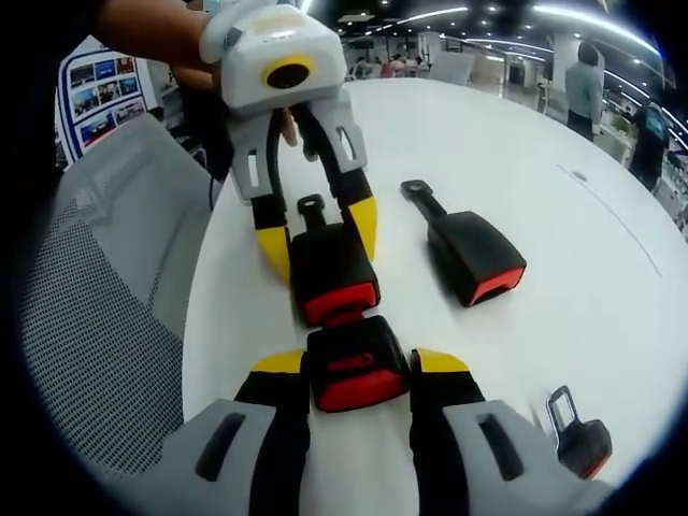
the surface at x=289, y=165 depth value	327 mm
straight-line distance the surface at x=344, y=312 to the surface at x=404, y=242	85 mm
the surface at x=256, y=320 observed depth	151 mm
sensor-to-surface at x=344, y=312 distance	132 mm
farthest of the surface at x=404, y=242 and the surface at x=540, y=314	The surface at x=404, y=242
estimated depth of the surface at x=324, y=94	115 mm
